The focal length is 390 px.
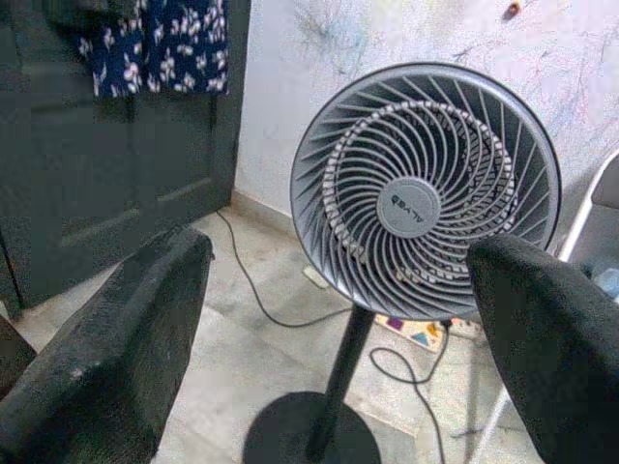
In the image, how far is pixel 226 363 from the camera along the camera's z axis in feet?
3.155

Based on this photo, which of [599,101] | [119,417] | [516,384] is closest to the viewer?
[119,417]

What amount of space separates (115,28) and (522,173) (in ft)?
2.833

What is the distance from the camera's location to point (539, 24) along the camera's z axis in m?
0.899

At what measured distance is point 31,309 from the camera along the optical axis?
967mm

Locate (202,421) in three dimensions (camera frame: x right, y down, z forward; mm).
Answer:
(-227, 417, 841)

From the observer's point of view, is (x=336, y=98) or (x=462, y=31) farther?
(x=462, y=31)

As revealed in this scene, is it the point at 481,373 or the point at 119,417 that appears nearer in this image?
the point at 119,417

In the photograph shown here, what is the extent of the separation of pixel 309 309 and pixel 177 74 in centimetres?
75.2

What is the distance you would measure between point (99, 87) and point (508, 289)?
3.218 ft

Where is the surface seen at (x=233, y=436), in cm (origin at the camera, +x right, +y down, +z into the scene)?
(-15.8, 44.2, 82.9)

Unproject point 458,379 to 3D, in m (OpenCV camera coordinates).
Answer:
(0.410, 0.406, 1.049)

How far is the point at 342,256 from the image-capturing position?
438mm

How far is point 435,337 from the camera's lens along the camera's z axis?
115.9 centimetres

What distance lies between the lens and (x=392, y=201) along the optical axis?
0.391 metres

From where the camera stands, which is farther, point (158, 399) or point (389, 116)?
point (389, 116)

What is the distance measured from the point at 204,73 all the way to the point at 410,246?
2.833 ft

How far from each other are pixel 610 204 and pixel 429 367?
1.922 feet

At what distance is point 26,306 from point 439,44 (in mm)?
1240

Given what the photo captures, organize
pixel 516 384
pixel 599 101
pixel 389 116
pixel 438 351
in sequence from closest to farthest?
pixel 516 384 < pixel 389 116 < pixel 599 101 < pixel 438 351

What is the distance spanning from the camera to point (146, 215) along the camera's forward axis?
3.893 ft

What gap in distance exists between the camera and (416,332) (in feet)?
3.820

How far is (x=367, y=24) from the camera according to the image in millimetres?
1079
